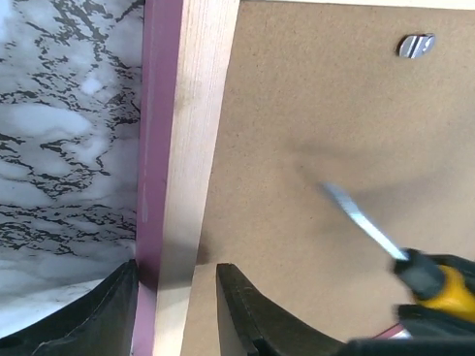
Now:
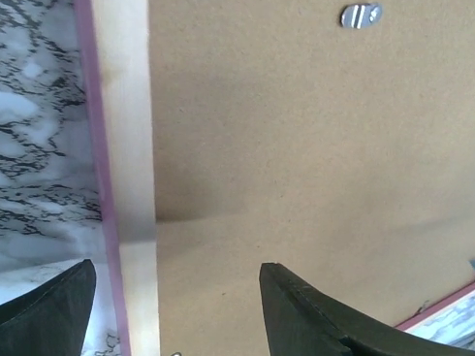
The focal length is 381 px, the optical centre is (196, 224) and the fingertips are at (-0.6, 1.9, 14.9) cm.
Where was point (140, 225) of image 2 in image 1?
[183, 249]
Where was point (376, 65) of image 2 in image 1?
[418, 93]
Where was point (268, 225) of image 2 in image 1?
[293, 245]
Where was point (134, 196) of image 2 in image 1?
[183, 223]
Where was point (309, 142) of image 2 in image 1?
[344, 167]
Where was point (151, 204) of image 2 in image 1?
[198, 231]
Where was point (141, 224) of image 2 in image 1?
[184, 249]
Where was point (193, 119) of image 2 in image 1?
[247, 144]
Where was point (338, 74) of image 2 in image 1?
[384, 101]
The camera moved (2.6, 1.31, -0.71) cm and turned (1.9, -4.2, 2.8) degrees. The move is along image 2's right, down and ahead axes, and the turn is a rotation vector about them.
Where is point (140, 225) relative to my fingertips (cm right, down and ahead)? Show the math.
In image 1: (183, 249)
Lens distortion: small
Corrected for the turn = (183, 249) rotated by (-1.9, 4.2, -2.8) degrees = (212, 262)
Parallax in x = 212 − 140 = 72 px
Pixels from centre = 212 − 196 = 16 px
Depth = (focal length × move right − pixels from centre × move ahead) ÷ parallax = (381 × 2.6 − 16 × (-0.71)) ÷ 72 = (990.6 − (-11.36)) ÷ 72 = 1001.96 ÷ 72 = 13.9 cm
Right of the camera = (x − centre x) × depth ÷ focal length = (140 − 196) × 13.9 ÷ 381 = -2.0 cm
Down from the camera = (y − centre y) × depth ÷ focal length = (225 − 224) × 13.9 ÷ 381 = 0.0 cm
From the fingertips = (right, down, depth) − fingertips = (-2.0, 0.0, 13.9) − (-0.6, 1.9, 14.9) = (-1.4, -1.9, -1.0) cm
Between the fingers? no
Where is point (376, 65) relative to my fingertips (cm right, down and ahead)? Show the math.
In image 1: (418, 93)
Lens distortion: small
Corrected for the turn = (418, 93) rotated by (-1.9, 4.2, -2.8) degrees = (448, 90)
Parallax in x = 448 − 376 = 72 px
Pixels from centre = 448 − 196 = 252 px
Depth = (focal length × move right − pixels from centre × move ahead) ÷ parallax = (381 × 2.6 − 252 × (-0.71)) ÷ 72 = (990.6 − (-178.92)) ÷ 72 = 1169.52 ÷ 72 = 16.2 cm
Right of the camera ≈ 7.8 cm
Down from the camera ≈ -6.9 cm
From the fingertips = (right, down, depth) − fingertips = (7.8, -6.9, 16.2) − (-0.6, 1.9, 14.9) = (8.4, -8.8, 1.3) cm
Between the fingers? no
